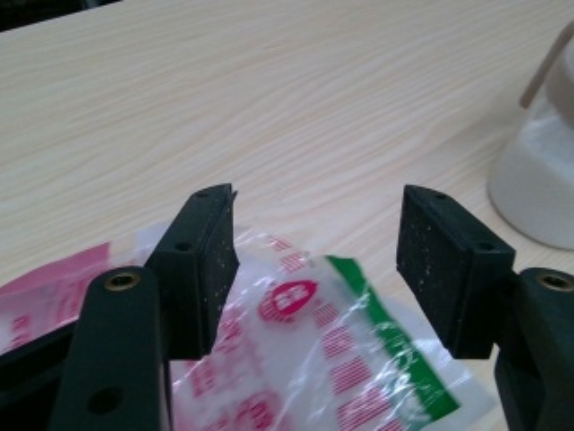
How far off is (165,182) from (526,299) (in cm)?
23.4

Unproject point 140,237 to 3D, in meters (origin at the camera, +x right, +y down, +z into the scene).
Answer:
(-0.086, 0.013, 0.230)

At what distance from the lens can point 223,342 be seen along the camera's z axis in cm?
17.3

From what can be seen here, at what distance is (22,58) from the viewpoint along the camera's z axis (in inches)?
14.08

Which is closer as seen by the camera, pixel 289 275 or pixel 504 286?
pixel 504 286

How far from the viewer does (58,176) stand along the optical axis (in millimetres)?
268

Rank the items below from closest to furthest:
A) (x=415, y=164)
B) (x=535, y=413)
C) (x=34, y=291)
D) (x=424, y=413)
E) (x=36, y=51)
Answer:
(x=535, y=413)
(x=424, y=413)
(x=34, y=291)
(x=415, y=164)
(x=36, y=51)

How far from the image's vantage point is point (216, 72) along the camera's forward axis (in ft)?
1.114

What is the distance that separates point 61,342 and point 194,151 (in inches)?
8.80

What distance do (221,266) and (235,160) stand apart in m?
0.191

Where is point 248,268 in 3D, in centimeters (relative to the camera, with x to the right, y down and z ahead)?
(-1.9, 2.6, 19.5)

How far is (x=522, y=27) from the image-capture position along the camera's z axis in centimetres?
38.0

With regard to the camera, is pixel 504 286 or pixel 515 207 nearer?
pixel 504 286

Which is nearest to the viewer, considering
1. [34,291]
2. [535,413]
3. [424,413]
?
[535,413]

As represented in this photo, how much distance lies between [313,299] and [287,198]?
0.303 feet

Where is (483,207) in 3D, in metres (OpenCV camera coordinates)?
(0.126, -0.005, 0.247)

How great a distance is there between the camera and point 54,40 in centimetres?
37.6

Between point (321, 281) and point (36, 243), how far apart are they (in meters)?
0.176

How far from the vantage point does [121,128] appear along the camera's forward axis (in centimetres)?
29.7

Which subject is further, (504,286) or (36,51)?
(36,51)

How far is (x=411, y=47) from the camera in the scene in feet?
1.180

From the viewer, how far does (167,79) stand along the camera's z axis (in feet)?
1.093

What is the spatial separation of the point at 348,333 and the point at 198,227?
101 millimetres
